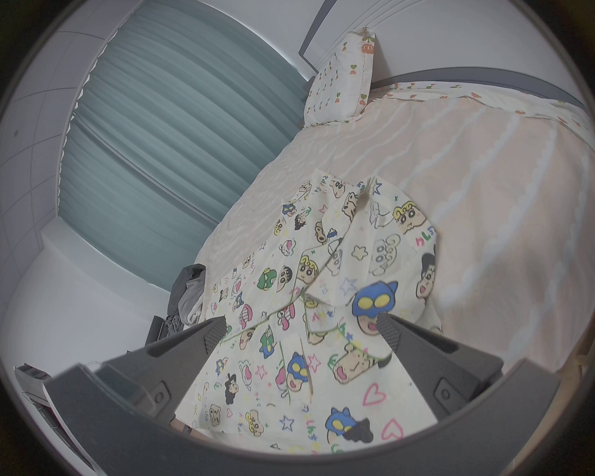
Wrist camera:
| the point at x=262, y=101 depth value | 45.1 inches |
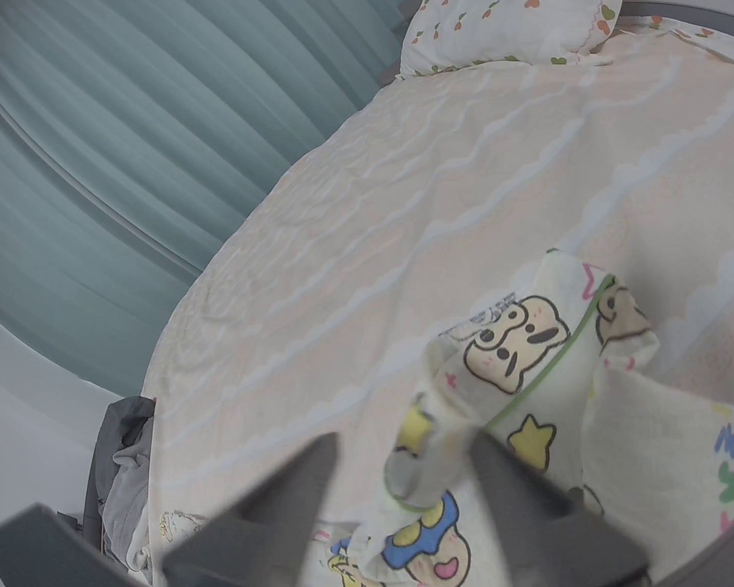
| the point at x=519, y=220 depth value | 5.7 inches |
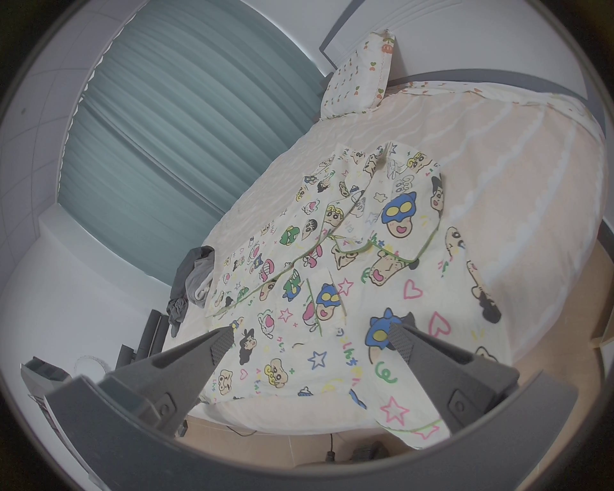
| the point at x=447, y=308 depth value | 4.5 inches |
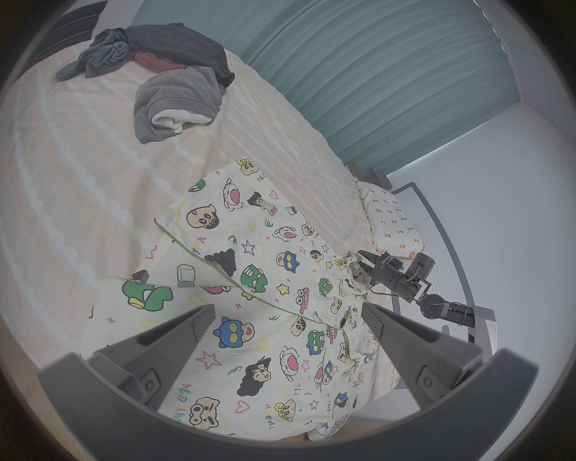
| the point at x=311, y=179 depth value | 21.3 inches |
